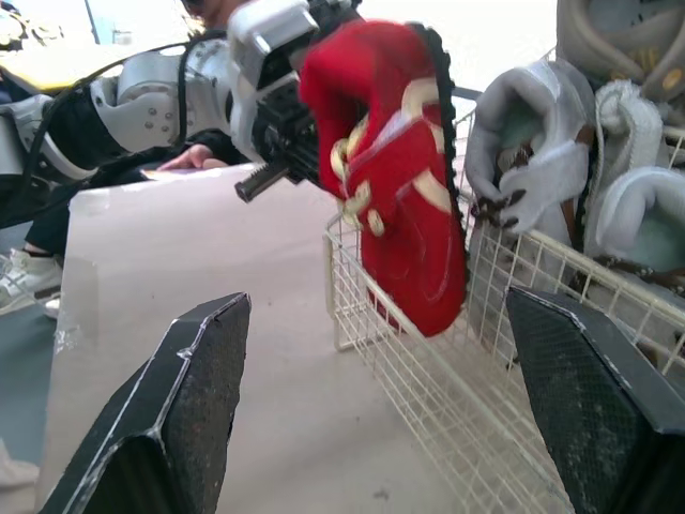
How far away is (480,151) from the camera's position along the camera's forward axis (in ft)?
0.688

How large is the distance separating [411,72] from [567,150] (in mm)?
80

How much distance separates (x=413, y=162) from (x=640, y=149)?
106 mm

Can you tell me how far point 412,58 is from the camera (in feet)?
0.542

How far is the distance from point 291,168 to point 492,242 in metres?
0.137

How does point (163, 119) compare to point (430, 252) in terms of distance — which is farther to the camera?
point (163, 119)

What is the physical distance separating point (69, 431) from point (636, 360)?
1.056 ft

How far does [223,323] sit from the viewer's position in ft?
0.272

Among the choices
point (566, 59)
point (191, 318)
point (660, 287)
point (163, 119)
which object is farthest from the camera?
point (163, 119)

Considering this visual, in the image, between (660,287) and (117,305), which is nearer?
(660,287)

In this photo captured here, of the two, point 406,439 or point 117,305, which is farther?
point 117,305

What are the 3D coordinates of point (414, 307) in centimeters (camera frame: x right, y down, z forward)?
(3.6, 2.6, 21.4)

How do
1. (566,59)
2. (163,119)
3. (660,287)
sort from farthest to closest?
(163,119) > (566,59) > (660,287)

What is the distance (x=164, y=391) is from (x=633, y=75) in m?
0.238

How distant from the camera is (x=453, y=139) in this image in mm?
177

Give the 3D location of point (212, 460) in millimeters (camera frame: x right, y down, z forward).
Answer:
(-23, 35, 72)

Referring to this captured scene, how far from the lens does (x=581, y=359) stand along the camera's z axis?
0.071 m

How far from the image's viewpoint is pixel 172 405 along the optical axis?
0.200ft

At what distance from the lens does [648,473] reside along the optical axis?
0.058m

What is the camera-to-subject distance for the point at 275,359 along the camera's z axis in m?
0.325

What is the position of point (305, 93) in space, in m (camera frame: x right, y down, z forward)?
(-0.018, -0.074, 0.190)

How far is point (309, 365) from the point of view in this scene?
12.57 inches

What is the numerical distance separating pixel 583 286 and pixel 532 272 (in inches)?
0.94
